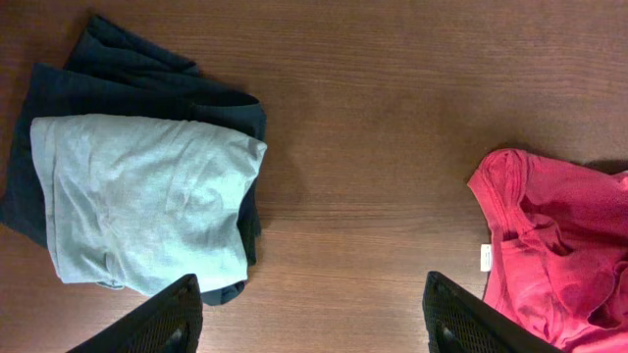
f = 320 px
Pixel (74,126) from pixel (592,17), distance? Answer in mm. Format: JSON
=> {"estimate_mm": 554}
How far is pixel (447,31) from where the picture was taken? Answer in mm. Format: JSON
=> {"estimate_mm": 361}
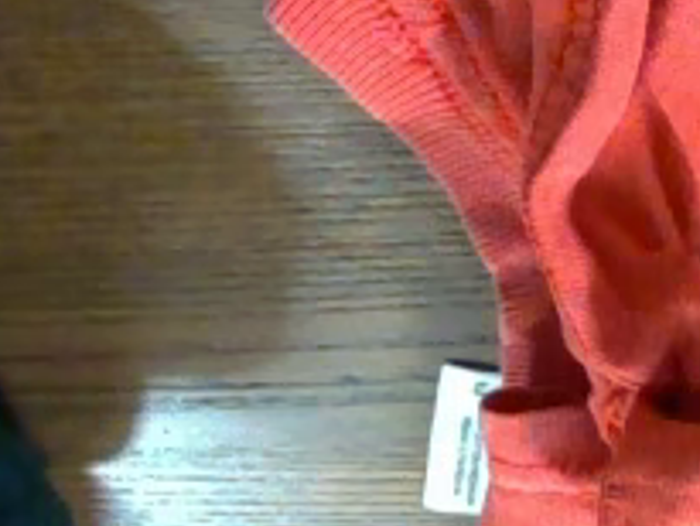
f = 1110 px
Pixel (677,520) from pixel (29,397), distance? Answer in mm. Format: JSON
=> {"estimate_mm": 123}
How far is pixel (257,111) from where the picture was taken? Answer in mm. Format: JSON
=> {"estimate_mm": 182}
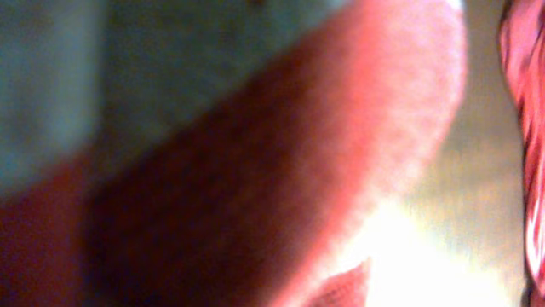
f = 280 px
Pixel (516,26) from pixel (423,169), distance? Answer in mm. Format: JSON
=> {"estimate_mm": 339}
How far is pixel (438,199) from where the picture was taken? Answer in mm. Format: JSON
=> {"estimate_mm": 383}
